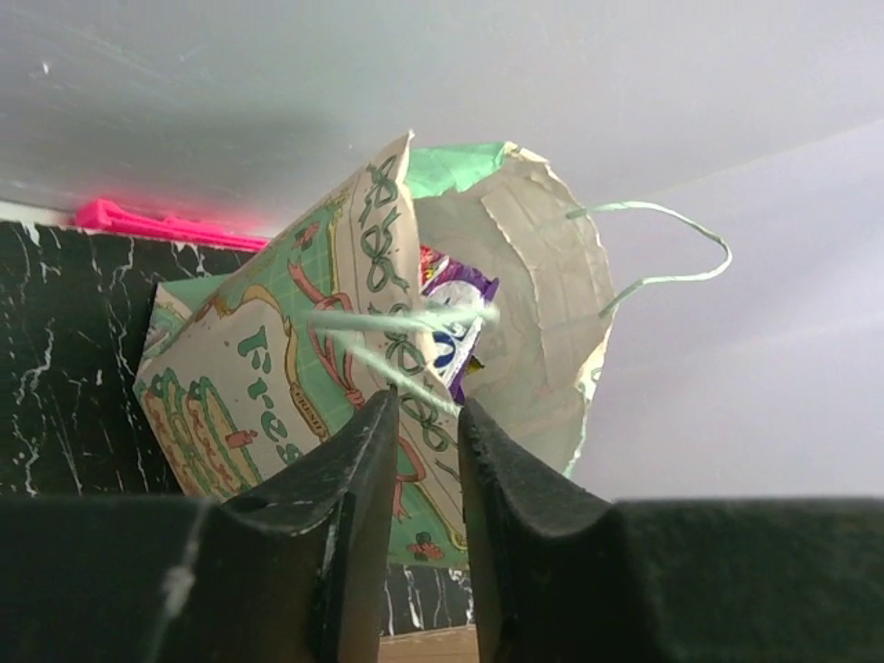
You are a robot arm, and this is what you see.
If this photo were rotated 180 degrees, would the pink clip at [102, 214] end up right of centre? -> yes
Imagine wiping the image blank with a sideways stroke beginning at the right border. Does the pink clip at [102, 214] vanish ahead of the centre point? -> no
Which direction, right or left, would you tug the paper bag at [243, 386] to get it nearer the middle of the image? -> right
